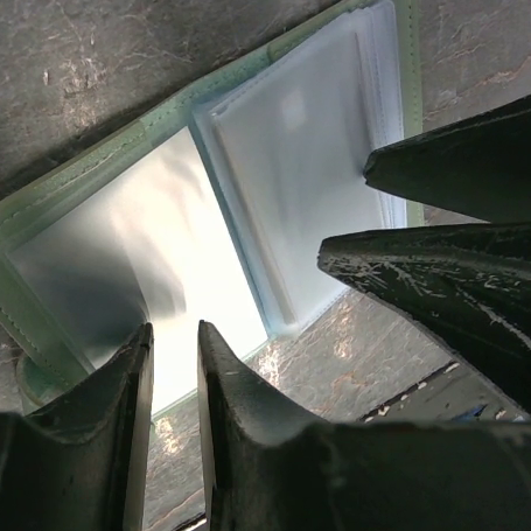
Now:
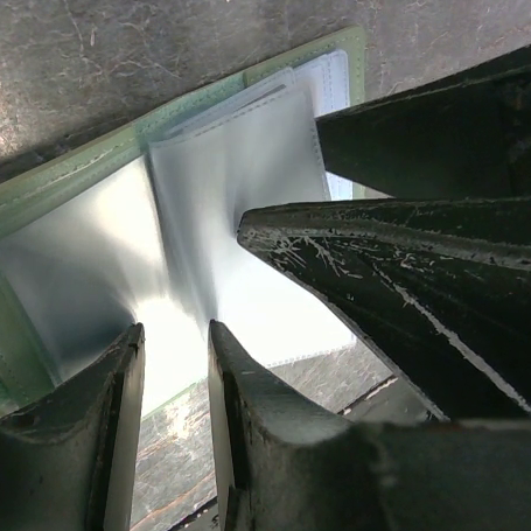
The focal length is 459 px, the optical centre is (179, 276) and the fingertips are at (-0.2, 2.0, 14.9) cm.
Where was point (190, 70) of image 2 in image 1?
[203, 52]
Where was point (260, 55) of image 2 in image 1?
[283, 22]
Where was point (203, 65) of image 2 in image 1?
[217, 44]
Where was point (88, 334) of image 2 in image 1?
[110, 326]
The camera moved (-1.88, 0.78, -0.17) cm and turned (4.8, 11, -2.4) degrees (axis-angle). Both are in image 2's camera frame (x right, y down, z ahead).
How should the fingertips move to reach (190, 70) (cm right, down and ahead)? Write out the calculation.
Match in image 1: (203, 52)
Lens distortion: small
Without the rotation = (203, 52) rotated by (-4.8, -11, 2.4) degrees = (123, 96)
Shift in x = 123 - 190 = -67 px
Pixels from centre = 123 - 179 = -56 px
Depth = (focal length * move right - pixels from centre * move ahead) / shift = (459 * (-1.88) - (-56) * (-0.17)) / (-67) = (-862.92 - 9.52) / (-67) = -872.44 / (-67) = 13.0 cm
Right of the camera = (x - centre x) * depth / focal length = (190 - 179) * 13.0 / 459 = 0.3 cm
Down from the camera = (y - centre y) * depth / focal length = (70 - 276) * 13.0 / 459 = -5.8 cm
Offset = (right, down, depth) - fingertips = (0.3, -5.8, 13.0) - (-0.2, 2.0, 14.9) = (0.5, -7.8, -1.9) cm
Between the fingers? no
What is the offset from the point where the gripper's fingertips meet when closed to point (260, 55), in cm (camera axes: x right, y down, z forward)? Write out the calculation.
Match in image 1: (283, 22)
Lens distortion: small
Without the rotation = (283, 22) rotated by (-4.8, -11, 2.4) degrees = (200, 78)
Shift in x = 200 - 260 = -60 px
Pixels from centre = 200 - 179 = 21 px
Depth = (focal length * move right - pixels from centre * move ahead) / shift = (459 * (-1.88) - 21 * (-0.17)) / (-60) = (-862.92 - (-3.57)) / (-60) = -859.35 / (-60) = 14.3 cm
Right of the camera = (x - centre x) * depth / focal length = (260 - 179) * 14.3 / 459 = 2.5 cm
Down from the camera = (y - centre y) * depth / focal length = (55 - 276) * 14.3 / 459 = -6.9 cm
Offset = (right, down, depth) - fingertips = (2.5, -6.9, 14.3) - (-0.2, 2.0, 14.9) = (2.7, -8.9, -0.6) cm
Between the fingers? no
